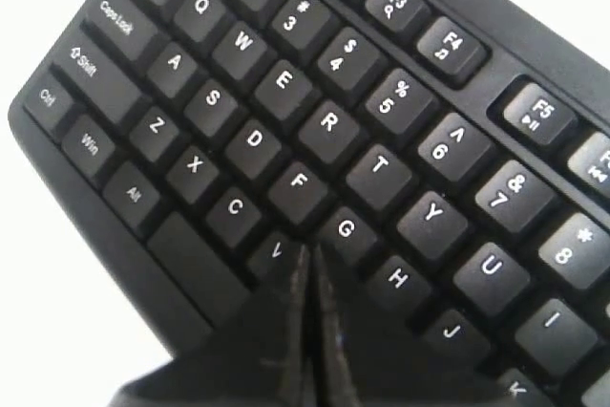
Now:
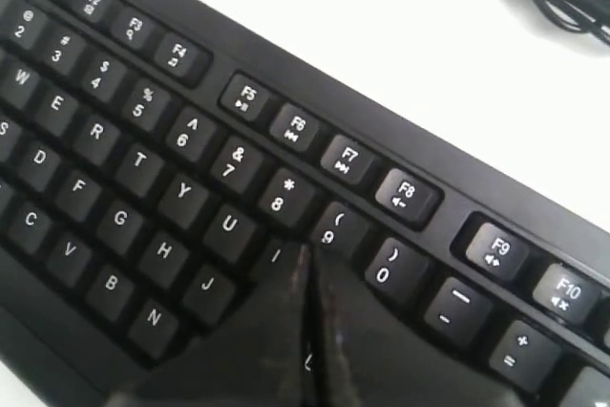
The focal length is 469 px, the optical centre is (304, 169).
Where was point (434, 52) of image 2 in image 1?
out of view
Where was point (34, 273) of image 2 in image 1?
[231, 269]
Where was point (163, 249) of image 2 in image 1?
[396, 277]
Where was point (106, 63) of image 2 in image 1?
[352, 42]
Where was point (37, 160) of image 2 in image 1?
[251, 141]
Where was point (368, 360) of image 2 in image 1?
on the gripper
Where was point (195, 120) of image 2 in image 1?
[460, 130]
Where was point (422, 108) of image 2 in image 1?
out of view
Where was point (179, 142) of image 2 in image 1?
[435, 154]
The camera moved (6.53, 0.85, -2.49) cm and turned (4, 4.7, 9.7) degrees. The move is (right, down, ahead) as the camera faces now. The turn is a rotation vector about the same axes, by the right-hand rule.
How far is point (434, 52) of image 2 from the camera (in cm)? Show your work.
Match in image 1: out of view, so can't triangulate
Estimated depth ≈ 16.2 cm
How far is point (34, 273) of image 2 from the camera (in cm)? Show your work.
Match in image 1: (231, 269)
Lens distortion: small
Without the rotation = (231, 269) rotated by (-4, -4.7, -9.7) degrees = (211, 320)
Disparity in x = 211 - 34 = 177 px
Pixels from centre = 211 - 304 = -93 px
Depth = (focal length * move right - pixels from centre * move ahead) / disparity = (469 * 6.53 - (-93) * (-2.49)) / 177 = (3062.57 - 231.57) / 177 = 2831 / 177 = 16.0 cm
